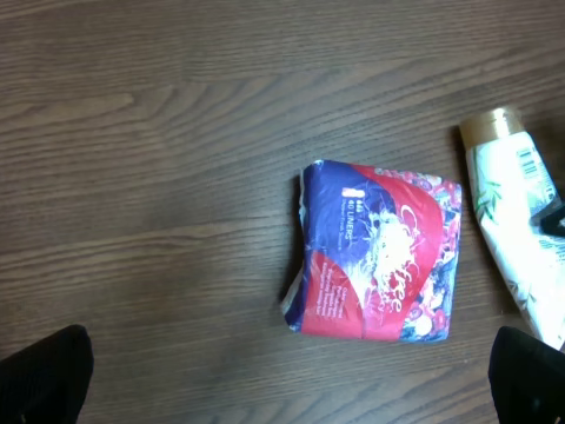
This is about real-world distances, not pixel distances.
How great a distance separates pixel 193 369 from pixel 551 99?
419 mm

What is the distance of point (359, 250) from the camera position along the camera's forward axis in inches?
11.03

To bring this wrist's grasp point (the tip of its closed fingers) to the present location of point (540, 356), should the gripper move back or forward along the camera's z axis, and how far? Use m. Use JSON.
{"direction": "back", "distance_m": 0.020}

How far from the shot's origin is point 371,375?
0.336 m

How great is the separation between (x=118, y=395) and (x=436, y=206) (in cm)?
30.3

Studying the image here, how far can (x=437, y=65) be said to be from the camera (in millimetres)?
361

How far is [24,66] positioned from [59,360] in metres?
0.351

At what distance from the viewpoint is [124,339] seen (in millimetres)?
323

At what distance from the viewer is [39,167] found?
328mm

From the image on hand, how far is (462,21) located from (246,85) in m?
0.218

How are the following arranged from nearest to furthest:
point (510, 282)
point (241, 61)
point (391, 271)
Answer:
point (391, 271)
point (510, 282)
point (241, 61)

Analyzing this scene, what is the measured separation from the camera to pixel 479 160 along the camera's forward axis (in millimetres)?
319

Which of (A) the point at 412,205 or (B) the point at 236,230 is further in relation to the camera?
(B) the point at 236,230

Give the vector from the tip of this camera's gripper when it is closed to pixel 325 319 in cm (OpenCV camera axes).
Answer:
(3.2, 4.6, 18.7)

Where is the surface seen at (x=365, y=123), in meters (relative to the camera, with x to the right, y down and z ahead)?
(0.076, -0.082, 0.352)

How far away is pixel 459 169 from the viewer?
1.165 ft

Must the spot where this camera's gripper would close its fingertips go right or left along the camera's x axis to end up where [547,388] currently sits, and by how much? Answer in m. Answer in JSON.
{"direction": "right", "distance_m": 0.050}

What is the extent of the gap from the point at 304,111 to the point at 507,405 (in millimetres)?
299

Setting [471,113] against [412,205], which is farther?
[471,113]

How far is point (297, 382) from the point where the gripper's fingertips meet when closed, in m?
0.263

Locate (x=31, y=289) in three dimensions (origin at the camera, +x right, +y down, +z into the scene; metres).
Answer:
(-0.212, 0.065, 0.321)

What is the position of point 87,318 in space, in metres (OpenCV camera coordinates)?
(-0.165, 0.090, 0.323)

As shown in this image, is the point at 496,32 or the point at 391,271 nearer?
the point at 391,271

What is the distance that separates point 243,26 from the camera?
13.77 inches

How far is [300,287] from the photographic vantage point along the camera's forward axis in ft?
0.946

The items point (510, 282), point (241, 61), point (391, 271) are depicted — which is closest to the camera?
point (391, 271)

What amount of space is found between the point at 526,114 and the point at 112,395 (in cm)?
45.5
